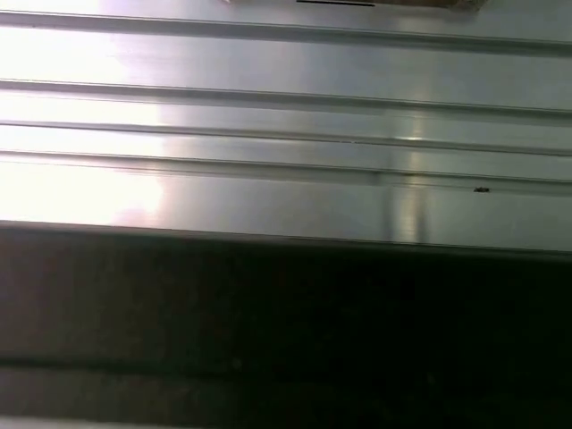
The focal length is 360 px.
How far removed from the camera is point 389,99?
0.663 feet

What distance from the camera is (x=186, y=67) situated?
0.662ft

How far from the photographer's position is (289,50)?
0.201 meters

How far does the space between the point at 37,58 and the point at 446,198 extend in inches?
9.87

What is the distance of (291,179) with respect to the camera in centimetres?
20.7

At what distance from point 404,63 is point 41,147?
0.216m

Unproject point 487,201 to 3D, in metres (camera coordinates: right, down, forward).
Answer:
(0.118, -0.010, 0.205)

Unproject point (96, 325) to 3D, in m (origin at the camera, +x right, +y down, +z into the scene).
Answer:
(-0.073, 0.042, 0.137)

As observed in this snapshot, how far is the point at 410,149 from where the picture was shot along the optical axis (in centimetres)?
20.5

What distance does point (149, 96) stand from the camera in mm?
204

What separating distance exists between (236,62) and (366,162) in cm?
9.4

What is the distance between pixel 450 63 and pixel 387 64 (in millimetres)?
37

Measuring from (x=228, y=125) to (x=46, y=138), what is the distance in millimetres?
107

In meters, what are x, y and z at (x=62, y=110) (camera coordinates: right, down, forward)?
(-0.130, -0.063, 0.205)

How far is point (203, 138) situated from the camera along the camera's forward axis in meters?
0.206

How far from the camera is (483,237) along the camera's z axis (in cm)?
20.3

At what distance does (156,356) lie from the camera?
0.443 feet

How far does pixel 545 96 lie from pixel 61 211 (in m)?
0.287
